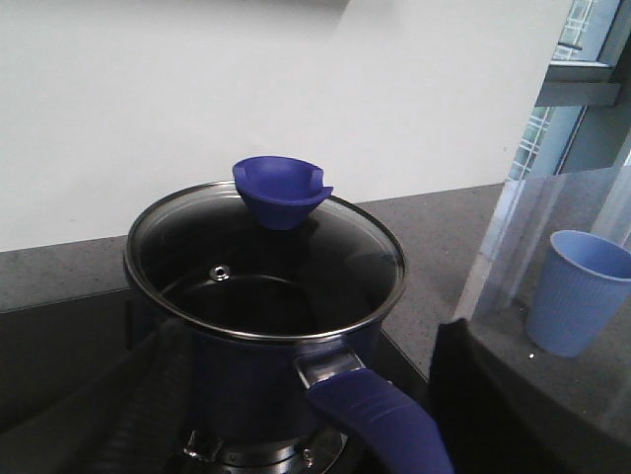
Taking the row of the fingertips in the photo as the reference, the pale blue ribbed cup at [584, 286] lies above it.
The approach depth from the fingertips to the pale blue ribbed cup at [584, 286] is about 27.9 centimetres.
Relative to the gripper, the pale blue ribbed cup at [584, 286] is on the right.
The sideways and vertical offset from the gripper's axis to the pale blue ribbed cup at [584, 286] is 23.8 centimetres to the right and 13.4 centimetres down.
